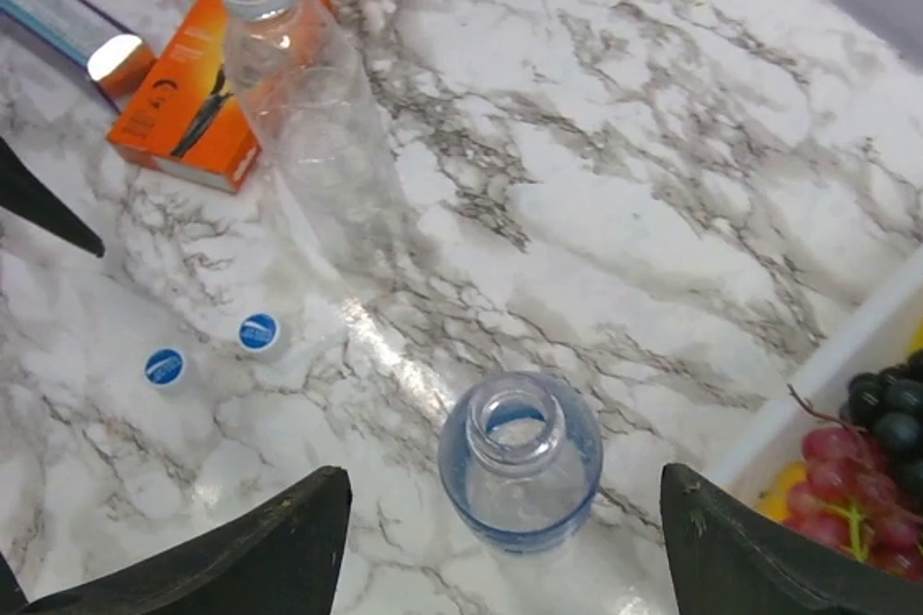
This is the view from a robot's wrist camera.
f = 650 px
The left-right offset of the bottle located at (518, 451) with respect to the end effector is 3 millimetres to the right.
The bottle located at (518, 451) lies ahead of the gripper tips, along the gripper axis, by 32 millimetres.
